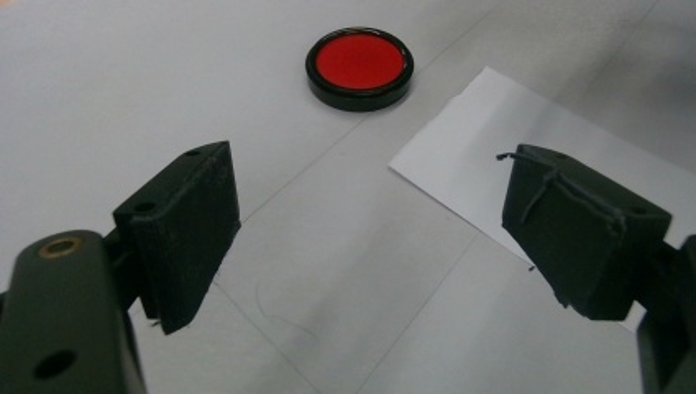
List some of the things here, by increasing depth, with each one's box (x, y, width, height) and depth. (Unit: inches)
white paper sheet: [391, 69, 305, 194], 7.9 in
red and black disc: [305, 28, 109, 84], 8.8 in

